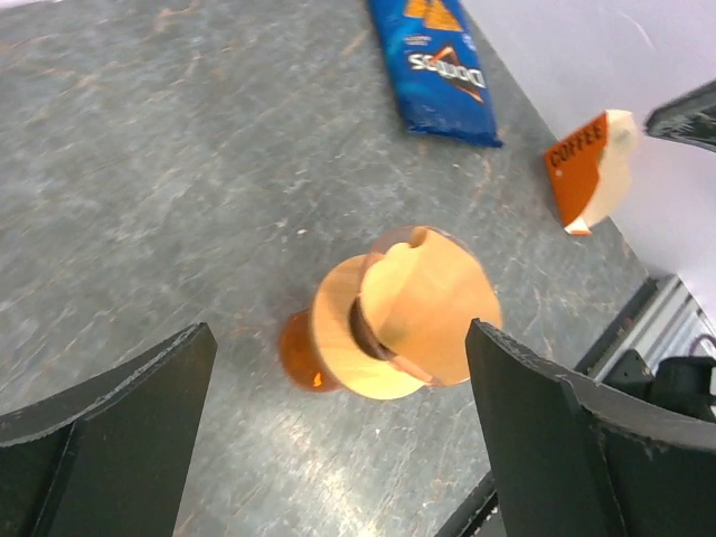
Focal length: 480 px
**Question:** which one is more distant the surface at (599, 140) or the surface at (151, 250)
[a] the surface at (151, 250)
[b] the surface at (599, 140)
**Answer:** [b] the surface at (599, 140)

**Question:** What's farther from the viewpoint: the surface at (74, 449) or the surface at (121, 330)?
[a] the surface at (74, 449)
[b] the surface at (121, 330)
**Answer:** [b] the surface at (121, 330)

**Question:** The surface at (349, 279) and the surface at (323, 177): which one is nearer to the camera?
[a] the surface at (349, 279)
[b] the surface at (323, 177)
**Answer:** [a] the surface at (349, 279)

**Question:** Give an estimate of the distance between the surface at (121, 330) and the surface at (349, 443).
[a] 8.5cm
[b] 14.6cm
[c] 25.2cm
[d] 43.3cm
**Answer:** [c] 25.2cm

